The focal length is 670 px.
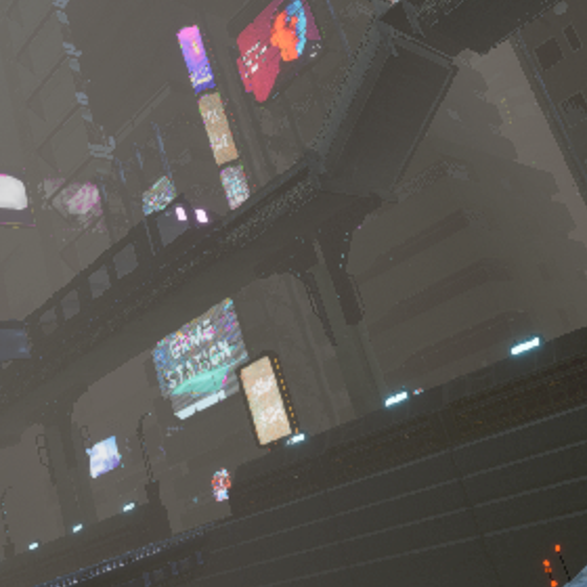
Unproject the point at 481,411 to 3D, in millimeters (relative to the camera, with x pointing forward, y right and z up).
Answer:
(22126, 6321, -3918)

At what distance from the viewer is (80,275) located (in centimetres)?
3917

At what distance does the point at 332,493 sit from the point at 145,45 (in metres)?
39.5

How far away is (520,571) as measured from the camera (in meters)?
20.9

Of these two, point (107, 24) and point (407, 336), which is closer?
point (407, 336)

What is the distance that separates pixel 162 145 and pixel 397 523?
33.8 metres

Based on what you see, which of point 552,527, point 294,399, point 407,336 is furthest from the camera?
point 294,399

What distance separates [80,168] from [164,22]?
2217 cm

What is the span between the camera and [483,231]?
34641 millimetres

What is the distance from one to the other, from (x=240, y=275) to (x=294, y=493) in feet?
37.7

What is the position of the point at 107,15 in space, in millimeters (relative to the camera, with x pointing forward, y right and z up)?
(56357, -15226, 23206)

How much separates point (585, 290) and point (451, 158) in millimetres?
13787

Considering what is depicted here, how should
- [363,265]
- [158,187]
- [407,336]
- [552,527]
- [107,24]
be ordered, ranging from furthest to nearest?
[107,24] → [158,187] → [363,265] → [407,336] → [552,527]

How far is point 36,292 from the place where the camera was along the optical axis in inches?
2888

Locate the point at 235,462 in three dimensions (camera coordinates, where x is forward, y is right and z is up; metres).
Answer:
(45.57, -3.65, -11.10)

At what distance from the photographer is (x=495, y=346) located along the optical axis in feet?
106

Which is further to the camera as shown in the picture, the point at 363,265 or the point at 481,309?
the point at 363,265

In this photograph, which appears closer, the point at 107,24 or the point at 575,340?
the point at 575,340

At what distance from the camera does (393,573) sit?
78.6ft

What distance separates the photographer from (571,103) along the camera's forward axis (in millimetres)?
28853

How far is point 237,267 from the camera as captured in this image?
33.5 meters

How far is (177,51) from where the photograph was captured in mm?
52341

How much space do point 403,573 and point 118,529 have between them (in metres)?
18.7
